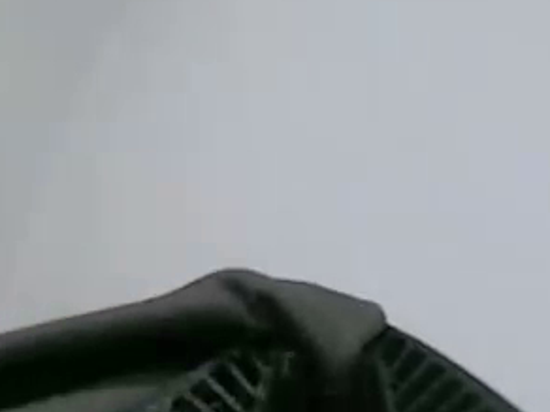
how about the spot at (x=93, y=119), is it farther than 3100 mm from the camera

No.

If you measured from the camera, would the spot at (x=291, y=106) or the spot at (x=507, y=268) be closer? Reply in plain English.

When the spot at (x=291, y=106) and the spot at (x=507, y=268) are compared by distance to the camera, the closer is the spot at (x=507, y=268).

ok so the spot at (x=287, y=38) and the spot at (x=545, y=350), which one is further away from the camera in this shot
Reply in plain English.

Of the spot at (x=287, y=38) and the spot at (x=545, y=350), the more remote from the camera is the spot at (x=287, y=38).

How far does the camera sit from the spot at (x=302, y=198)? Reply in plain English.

The spot at (x=302, y=198) lies at roughly 848 mm from the camera.

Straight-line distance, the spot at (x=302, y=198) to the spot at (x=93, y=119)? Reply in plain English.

Measured in 3D, the distance from the spot at (x=302, y=198) to the spot at (x=93, y=119) is 561 mm.

